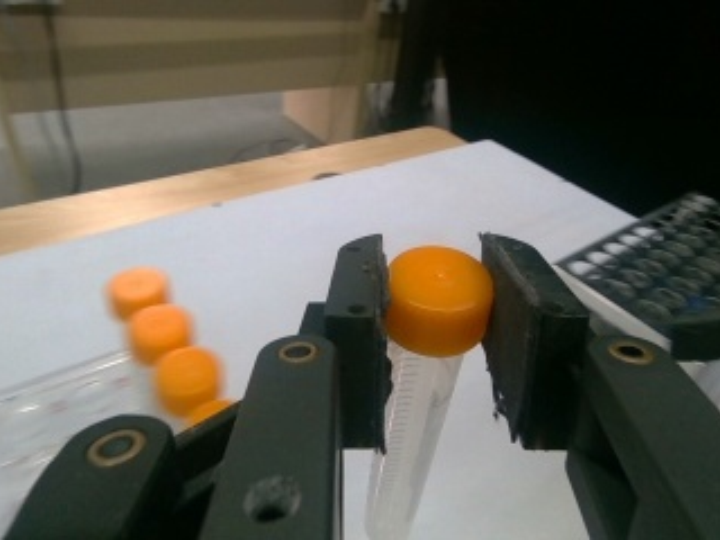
Camera distance of the spot at (595, 273) (millimetres)?
314 mm

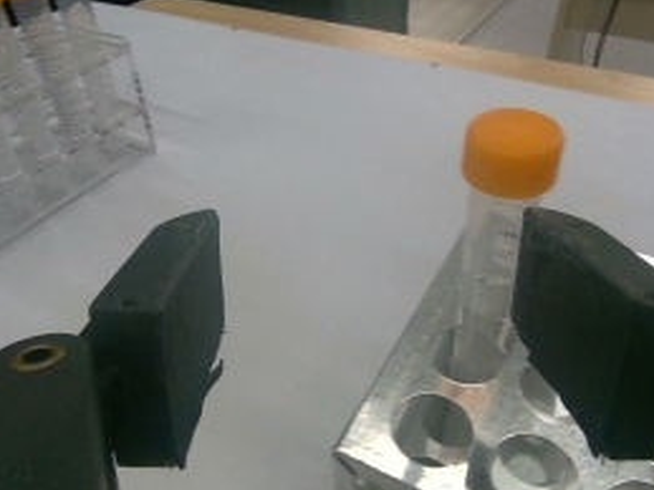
Camera distance of the spot at (561, 145) (millimetres)?
115 mm

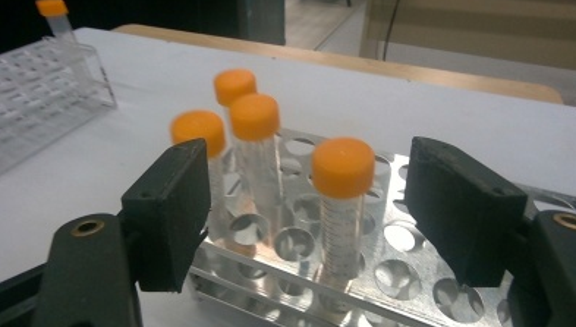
Camera distance of the spot at (263, 3) (millimetres)?
1770 mm

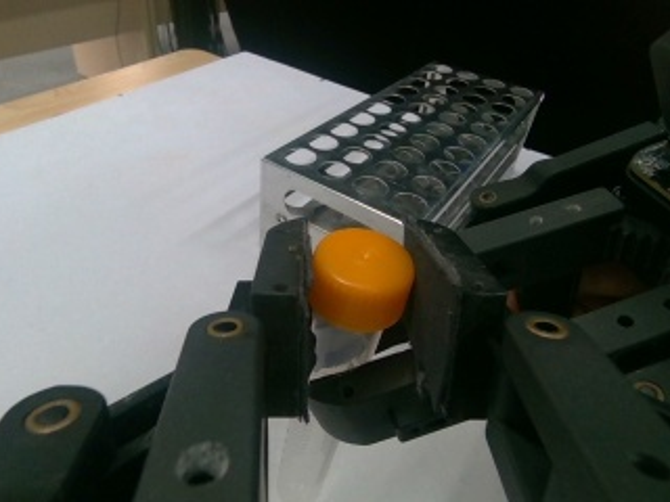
Camera distance of the spot at (143, 415) (millimetres)?
69 mm

